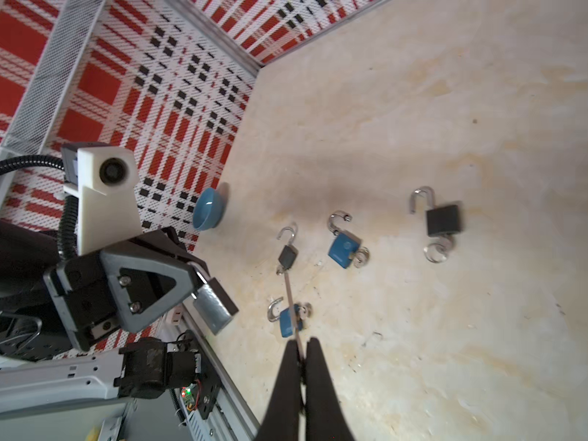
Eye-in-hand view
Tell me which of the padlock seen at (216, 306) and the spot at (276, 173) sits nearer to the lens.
The padlock seen at (216, 306), it seems.
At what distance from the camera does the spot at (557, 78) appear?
Around 23.3 cm.
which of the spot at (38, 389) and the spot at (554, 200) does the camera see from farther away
The spot at (38, 389) is farther.
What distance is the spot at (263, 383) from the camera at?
39.8 cm or so.
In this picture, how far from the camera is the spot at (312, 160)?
That's 46.6 cm.
